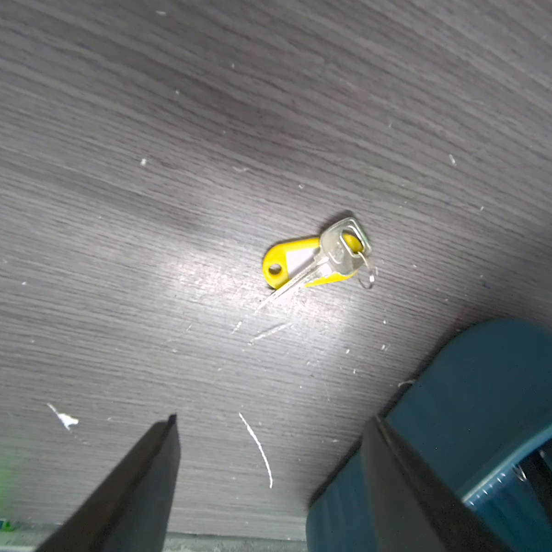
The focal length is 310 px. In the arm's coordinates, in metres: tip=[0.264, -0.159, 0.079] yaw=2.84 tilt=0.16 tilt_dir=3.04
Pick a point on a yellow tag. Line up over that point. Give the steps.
Yellow tag: at (289, 255)
Spot straight below the gripper: (241, 313)
Error right in the picture ≈ 0.023 m
Error up in the picture ≈ 0.029 m
Picture right, in the arm's axes = (cos(yaw), sin(yaw)) = (cos(2.84), sin(2.84)) = (-0.955, 0.297)
Picture up, in the arm's axes = (-sin(yaw), cos(yaw)) = (-0.297, -0.955)
Move = error right × picture right + error up × picture up = 0.023 × (-0.955, 0.297) + 0.029 × (-0.297, -0.955) = (-0.031, -0.021) m
New position = tip + move = (0.264, -0.159) + (-0.031, -0.021) = (0.233, -0.180) m
Length of the move = √((-0.031)² + (-0.021)²) = 0.037 m
Lined up already (within 0.02 m)? 0.037 ≥ 0.02, so no
